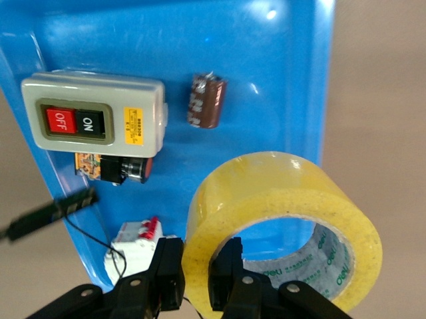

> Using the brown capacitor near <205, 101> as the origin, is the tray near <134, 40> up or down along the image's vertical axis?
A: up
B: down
A
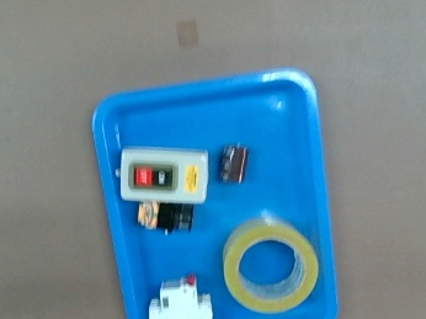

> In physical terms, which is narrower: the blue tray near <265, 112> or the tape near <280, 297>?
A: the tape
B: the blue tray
A
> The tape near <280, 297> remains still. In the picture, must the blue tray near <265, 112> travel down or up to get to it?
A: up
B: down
B
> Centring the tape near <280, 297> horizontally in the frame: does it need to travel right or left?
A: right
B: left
B
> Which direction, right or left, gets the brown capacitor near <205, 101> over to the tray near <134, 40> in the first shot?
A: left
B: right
A
